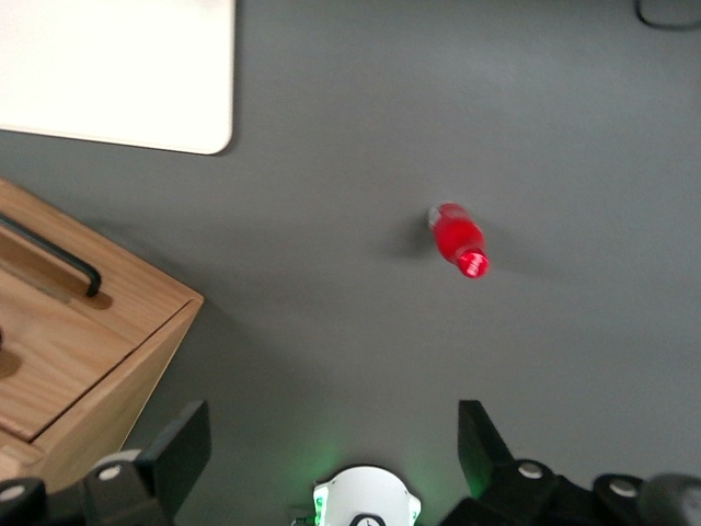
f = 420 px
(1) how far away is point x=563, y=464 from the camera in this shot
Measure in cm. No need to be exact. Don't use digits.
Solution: seventy-one centimetres
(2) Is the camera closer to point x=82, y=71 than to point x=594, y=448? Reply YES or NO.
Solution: YES
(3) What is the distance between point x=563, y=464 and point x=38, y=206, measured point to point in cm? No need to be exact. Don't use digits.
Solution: ninety-one centimetres
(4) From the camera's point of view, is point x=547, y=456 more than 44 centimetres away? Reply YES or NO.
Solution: YES
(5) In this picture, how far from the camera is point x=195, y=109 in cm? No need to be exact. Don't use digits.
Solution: fifty-five centimetres
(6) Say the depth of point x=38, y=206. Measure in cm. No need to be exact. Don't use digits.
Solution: fifty-nine centimetres
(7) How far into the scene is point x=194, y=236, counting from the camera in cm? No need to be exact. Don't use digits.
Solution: sixty-one centimetres
